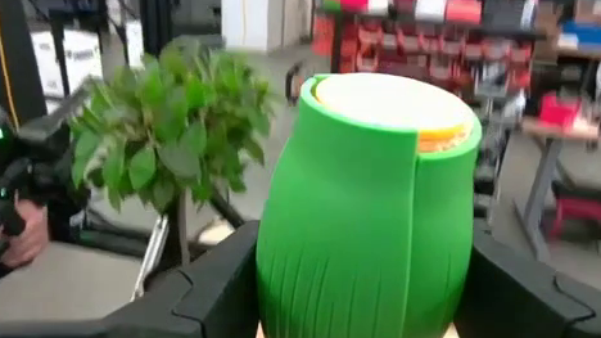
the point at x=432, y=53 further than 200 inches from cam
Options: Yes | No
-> No
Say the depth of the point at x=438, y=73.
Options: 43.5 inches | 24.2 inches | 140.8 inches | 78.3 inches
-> 78.3 inches
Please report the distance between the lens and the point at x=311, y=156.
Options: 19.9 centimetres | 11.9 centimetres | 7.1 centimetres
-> 7.1 centimetres
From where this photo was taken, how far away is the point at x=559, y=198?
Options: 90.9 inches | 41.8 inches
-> 90.9 inches
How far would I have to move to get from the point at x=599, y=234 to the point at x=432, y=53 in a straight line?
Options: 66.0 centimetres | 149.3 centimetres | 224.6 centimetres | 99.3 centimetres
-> 149.3 centimetres
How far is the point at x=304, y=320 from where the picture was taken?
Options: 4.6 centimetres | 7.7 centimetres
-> 7.7 centimetres
